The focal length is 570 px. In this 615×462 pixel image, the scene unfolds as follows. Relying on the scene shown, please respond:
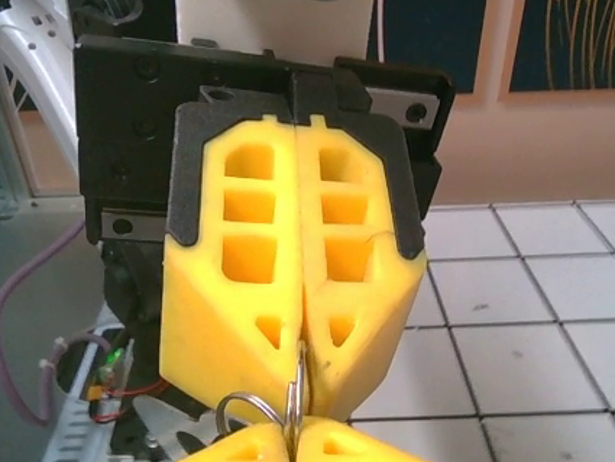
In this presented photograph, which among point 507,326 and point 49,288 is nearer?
point 507,326

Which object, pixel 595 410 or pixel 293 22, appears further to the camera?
pixel 595 410

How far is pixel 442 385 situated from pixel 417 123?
0.348m

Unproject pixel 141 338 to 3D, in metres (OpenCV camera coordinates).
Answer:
(-0.118, 0.076, 0.400)

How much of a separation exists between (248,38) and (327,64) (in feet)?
0.078

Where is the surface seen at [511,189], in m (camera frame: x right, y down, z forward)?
(0.266, -0.055, 0.760)

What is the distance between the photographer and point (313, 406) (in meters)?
0.093

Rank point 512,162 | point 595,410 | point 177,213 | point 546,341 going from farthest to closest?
1. point 512,162
2. point 546,341
3. point 595,410
4. point 177,213

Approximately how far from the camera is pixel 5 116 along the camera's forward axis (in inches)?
26.41

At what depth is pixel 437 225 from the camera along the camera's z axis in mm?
664

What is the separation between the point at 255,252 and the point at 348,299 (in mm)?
19

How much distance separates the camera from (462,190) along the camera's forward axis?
0.758m

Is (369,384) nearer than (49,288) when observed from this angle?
Yes

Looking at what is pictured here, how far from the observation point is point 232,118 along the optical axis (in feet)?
0.398

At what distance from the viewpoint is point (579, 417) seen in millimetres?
438

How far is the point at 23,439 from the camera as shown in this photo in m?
0.424

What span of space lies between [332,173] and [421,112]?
51 mm

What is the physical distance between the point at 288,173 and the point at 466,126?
0.648 meters

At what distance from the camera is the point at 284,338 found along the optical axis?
0.095 m

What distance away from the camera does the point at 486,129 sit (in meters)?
0.723

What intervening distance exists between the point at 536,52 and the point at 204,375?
2.235 ft

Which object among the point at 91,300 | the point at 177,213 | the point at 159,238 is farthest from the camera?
the point at 91,300

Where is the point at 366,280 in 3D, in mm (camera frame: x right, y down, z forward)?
(11, 10, 111)
